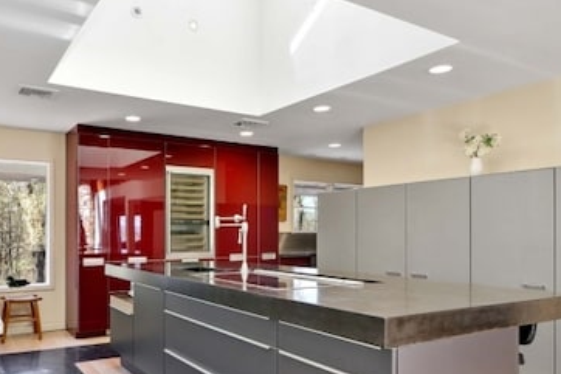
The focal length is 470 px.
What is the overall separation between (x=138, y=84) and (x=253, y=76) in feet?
4.48

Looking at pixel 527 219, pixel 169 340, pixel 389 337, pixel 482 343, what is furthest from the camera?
pixel 527 219

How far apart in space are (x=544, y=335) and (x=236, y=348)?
2.63 metres

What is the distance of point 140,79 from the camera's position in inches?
172

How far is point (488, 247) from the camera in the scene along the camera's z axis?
4.13 meters

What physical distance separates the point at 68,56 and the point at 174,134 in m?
2.10

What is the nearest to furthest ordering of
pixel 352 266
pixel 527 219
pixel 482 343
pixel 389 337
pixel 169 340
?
pixel 389 337
pixel 482 343
pixel 169 340
pixel 527 219
pixel 352 266

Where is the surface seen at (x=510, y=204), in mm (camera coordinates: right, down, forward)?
(1769, 160, 4037)

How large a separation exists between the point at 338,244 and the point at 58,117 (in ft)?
11.2

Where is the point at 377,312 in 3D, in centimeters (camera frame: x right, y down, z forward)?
(31, 42, 158)

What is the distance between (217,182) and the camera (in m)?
6.37

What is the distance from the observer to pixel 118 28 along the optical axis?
423cm

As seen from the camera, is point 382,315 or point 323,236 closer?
point 382,315

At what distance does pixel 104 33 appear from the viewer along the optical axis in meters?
4.13

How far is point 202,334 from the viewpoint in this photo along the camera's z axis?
2.68 m

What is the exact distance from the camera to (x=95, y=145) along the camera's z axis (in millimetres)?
5336

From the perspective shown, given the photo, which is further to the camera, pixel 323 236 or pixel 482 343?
pixel 323 236

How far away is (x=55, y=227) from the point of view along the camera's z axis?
5525 mm

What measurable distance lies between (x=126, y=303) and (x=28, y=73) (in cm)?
205

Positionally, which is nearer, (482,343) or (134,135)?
(482,343)

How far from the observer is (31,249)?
5420 mm

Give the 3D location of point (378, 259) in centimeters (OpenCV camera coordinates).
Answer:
(97, 76, 495)

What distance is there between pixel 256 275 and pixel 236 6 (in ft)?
10.7
